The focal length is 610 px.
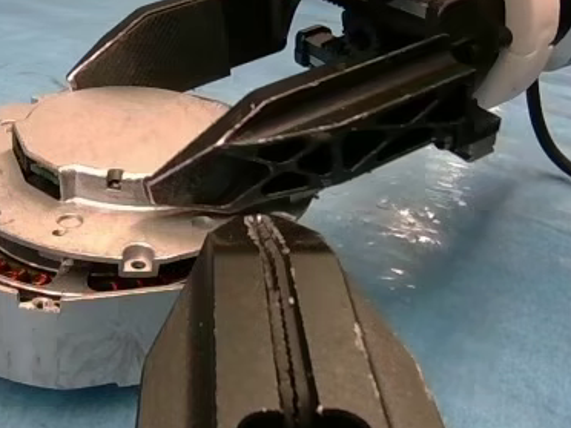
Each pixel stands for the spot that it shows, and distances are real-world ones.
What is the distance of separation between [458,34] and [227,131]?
63 millimetres

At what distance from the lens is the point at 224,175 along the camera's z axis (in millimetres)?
125

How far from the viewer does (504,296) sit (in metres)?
0.196

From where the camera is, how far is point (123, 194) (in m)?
0.126

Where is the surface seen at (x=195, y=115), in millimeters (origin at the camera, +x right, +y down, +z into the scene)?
(-23, -25, 154)

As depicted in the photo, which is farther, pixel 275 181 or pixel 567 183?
pixel 567 183

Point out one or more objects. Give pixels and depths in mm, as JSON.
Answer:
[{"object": "lid", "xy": [89, 177], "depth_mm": 126}]

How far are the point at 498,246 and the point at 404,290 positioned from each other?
0.052 metres

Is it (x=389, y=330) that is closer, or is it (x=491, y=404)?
(x=389, y=330)

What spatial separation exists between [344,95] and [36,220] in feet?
0.229

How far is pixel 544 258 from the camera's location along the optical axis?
22.1cm

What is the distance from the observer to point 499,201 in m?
0.254

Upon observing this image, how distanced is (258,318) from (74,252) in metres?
0.058

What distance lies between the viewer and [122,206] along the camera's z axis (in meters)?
0.127

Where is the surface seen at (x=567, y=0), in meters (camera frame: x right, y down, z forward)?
(0.078, -0.059, 0.175)

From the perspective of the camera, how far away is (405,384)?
6.8cm

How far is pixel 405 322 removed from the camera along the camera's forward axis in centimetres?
17.6

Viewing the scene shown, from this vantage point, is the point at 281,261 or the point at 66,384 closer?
the point at 281,261
